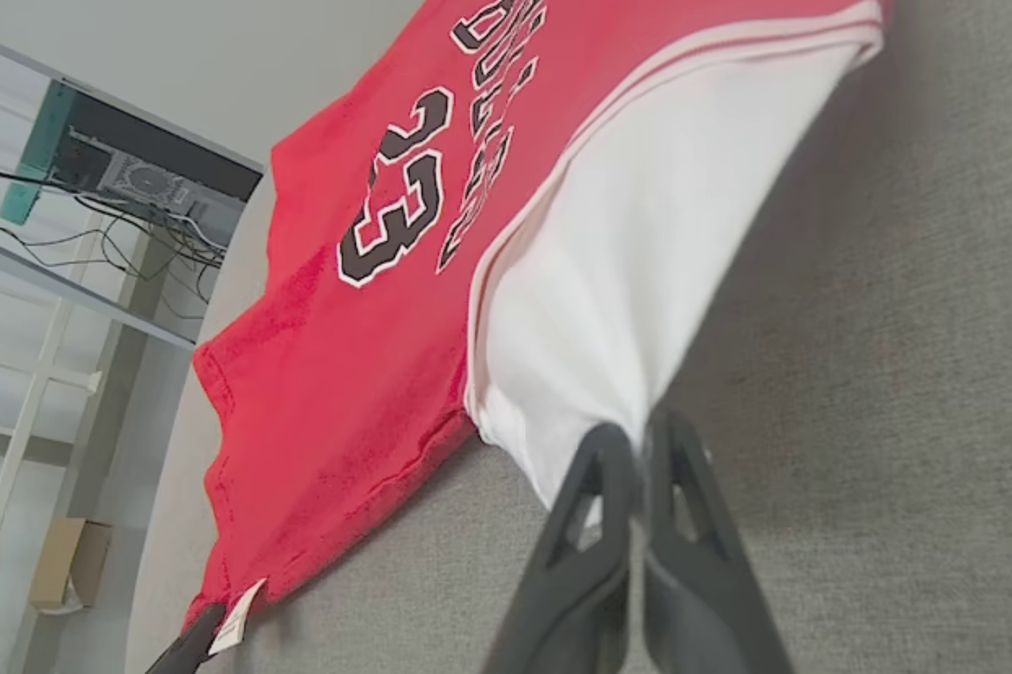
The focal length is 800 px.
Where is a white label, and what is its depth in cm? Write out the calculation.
Location: (235, 621)
Edges: (221, 651), (256, 581)
Size in pixels = √((256 − 221)² + (651 − 581)²) = 78 px
Actual size ≈ 3.8 cm
Distance = focal length × actual size ÷ size in pixels = 800 × 3.8 ÷ 78 = 39.0 cm
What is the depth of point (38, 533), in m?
1.89
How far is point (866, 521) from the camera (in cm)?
17.4
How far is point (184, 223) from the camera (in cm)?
149.3
